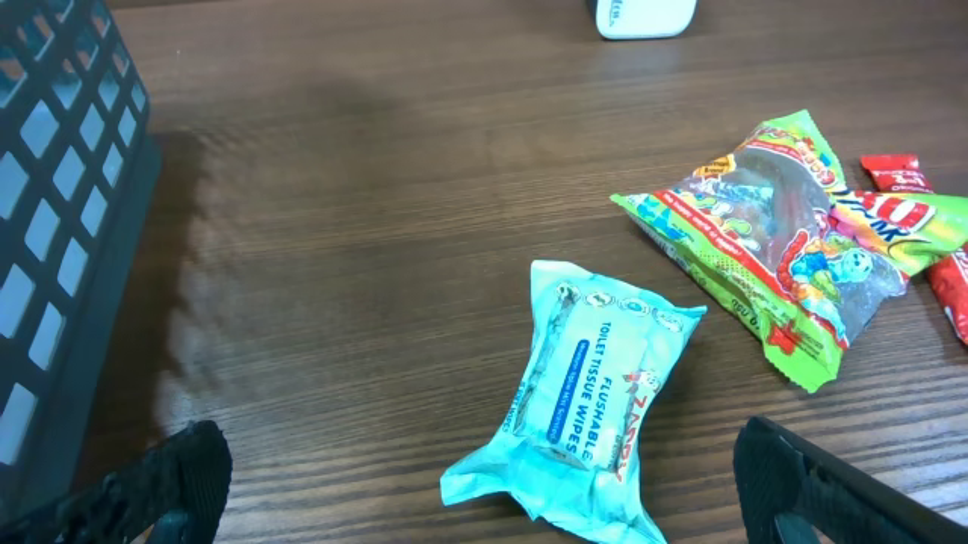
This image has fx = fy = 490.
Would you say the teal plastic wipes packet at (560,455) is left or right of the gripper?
right
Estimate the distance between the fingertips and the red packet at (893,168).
14.5 inches
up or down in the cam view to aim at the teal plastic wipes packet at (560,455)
down
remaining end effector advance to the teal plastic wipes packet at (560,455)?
2.2 inches
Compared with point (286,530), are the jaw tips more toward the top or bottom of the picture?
top
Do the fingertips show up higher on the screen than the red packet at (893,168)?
no
